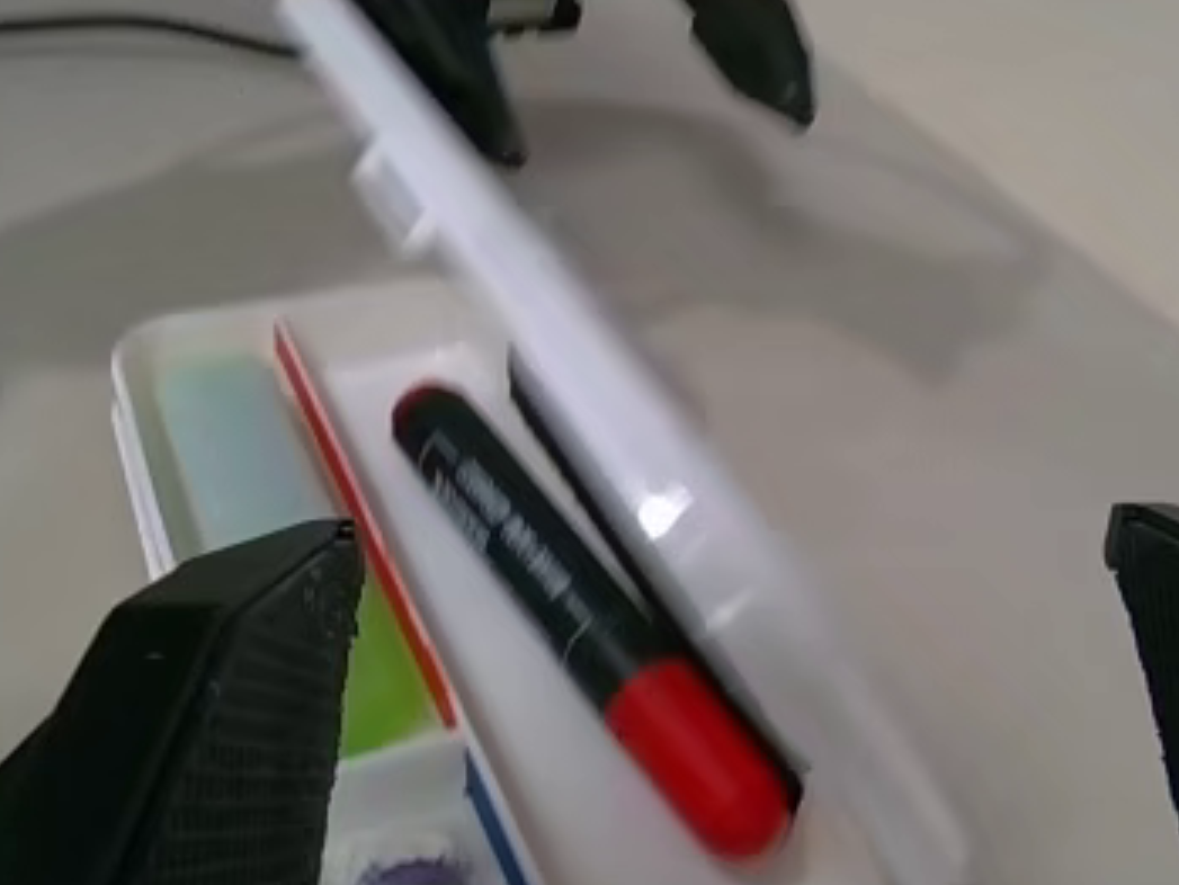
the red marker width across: 15 millimeters
